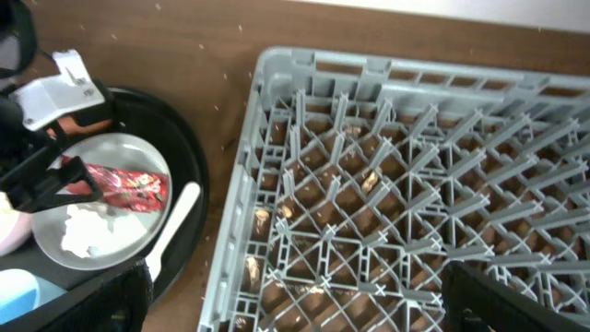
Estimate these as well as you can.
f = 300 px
(1) What's the fingertip-to-target distance if the target is the red wrapper seen at [134, 189]? Report lengths in centimetres. Return JSON.
Solution: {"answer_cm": 37.7}
